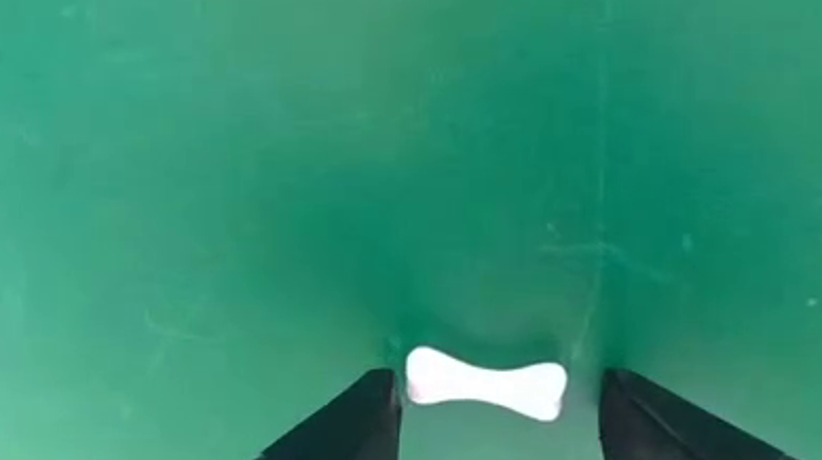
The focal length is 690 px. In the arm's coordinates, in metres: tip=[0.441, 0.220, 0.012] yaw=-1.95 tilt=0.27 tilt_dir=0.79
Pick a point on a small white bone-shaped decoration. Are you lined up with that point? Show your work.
Small white bone-shaped decoration: at (489, 385)
Where the gripper would land: (498, 405)
Error right in the picture ≈ -0.001 m
Error up in the picture ≈ 0.005 m
Picture right, in the arm's axes = (cos(yaw), sin(yaw)) = (cos(-1.95), sin(-1.95)) = (-0.370, -0.929)
Picture up, in the arm's axes = (-sin(yaw), cos(yaw)) = (0.929, -0.370)
Move = error right × picture right + error up × picture up = -0.001 × (-0.370, -0.929) + 0.005 × (0.929, -0.370) = (0.005, -0.001) m
New position = tip + move = (0.441, 0.220) + (0.005, -0.001) = (0.446, 0.219) m
Length of the move = √(0.005² + (-0.001)²) = 0.005 m
Lined up (within 0.02 m)? 0.005 < 0.02, so yes
